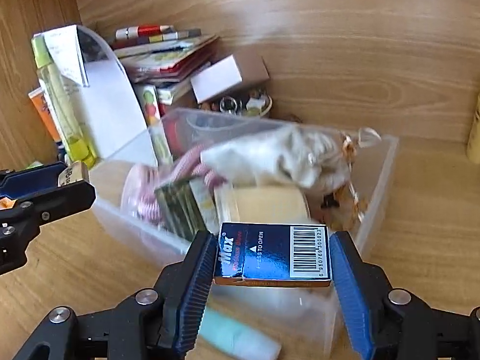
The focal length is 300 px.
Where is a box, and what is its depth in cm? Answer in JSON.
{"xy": [240, 70], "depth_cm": 33.4}
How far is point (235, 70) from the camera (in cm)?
33.1
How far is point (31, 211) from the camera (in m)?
0.12
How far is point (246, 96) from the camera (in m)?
0.37
